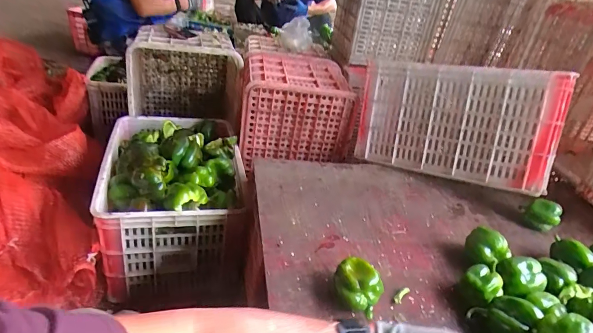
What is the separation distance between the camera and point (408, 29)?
4.342 ft

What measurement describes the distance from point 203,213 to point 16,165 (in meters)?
0.624

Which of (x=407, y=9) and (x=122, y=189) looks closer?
(x=122, y=189)

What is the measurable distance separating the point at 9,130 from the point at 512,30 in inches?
68.13

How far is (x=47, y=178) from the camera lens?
109.6cm

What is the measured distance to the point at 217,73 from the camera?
64.08 inches

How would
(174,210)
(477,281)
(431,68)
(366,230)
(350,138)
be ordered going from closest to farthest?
(477,281) < (366,230) < (174,210) < (431,68) < (350,138)

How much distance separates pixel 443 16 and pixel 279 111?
0.689 meters

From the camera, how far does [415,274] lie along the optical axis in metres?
0.715

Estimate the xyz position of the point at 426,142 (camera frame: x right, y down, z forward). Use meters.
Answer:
(0.360, -0.067, 1.020)

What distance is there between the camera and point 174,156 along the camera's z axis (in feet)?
3.481

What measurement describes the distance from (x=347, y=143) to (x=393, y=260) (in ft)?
1.818

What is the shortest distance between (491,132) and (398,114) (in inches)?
9.46

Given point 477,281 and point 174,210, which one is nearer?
point 477,281

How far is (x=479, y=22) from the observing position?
132.1 cm

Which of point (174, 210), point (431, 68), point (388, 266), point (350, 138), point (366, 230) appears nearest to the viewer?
point (388, 266)

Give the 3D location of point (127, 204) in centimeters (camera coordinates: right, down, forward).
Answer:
(-43.6, 9.8, 95.0)

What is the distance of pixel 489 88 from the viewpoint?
907 millimetres

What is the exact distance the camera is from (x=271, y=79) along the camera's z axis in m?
1.219

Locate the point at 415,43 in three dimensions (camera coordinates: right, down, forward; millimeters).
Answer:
(436, -453, 1355)

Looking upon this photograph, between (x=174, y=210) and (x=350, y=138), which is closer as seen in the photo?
(x=174, y=210)

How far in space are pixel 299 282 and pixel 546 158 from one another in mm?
672

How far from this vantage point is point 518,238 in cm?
89.1
